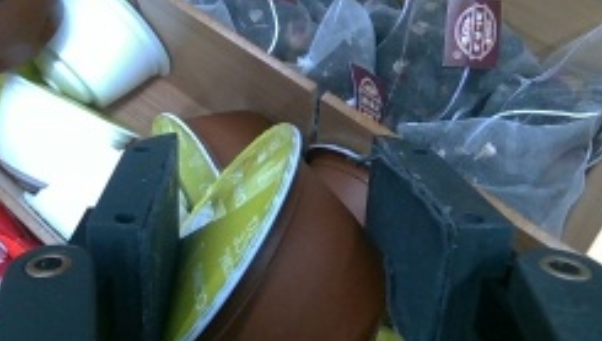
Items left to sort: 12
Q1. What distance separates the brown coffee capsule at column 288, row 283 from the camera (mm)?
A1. 82 mm

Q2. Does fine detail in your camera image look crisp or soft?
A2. Soft

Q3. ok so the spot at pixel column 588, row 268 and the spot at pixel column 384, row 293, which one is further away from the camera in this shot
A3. The spot at pixel column 384, row 293

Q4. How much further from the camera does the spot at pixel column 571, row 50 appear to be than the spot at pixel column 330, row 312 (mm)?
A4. 71 mm

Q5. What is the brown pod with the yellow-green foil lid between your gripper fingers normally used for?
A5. It is normally used to brew a drink such as coffee in a capsule machine.

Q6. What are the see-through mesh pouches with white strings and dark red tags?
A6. Tea bags

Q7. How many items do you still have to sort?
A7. 12 items

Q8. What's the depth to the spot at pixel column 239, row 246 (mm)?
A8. 80 mm

